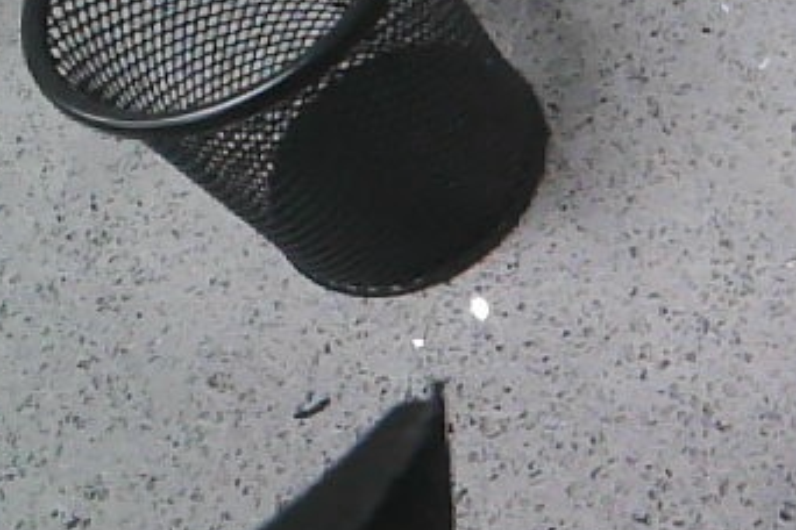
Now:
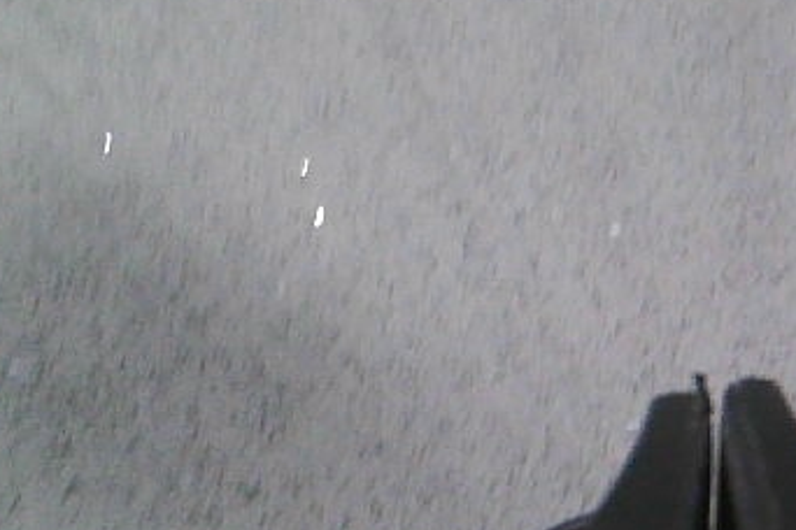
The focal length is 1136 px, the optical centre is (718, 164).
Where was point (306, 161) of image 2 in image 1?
out of view
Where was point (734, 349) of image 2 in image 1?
out of view
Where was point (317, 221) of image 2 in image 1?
out of view
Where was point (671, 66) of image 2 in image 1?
out of view
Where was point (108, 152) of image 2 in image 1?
out of view
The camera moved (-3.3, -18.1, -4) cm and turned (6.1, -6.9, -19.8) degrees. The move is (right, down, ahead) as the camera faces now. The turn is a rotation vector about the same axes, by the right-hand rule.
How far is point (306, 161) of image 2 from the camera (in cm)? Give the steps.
Same point in image 1: out of view, so can't triangulate
Estimated depth ~ 54.9 cm
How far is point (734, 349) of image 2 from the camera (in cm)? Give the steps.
Same point in image 1: out of view, so can't triangulate
Estimated depth ~ 46.4 cm
